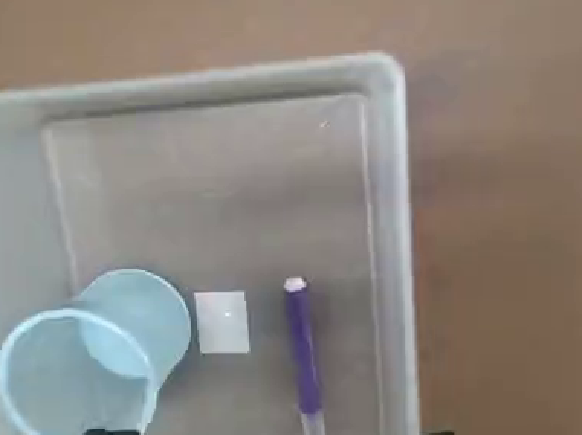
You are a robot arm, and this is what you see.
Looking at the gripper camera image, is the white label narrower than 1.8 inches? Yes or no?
Yes.
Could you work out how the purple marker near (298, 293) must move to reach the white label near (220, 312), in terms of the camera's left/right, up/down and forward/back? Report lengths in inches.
Left 2.2 inches, down 0.5 inches, forward 0.4 inches.
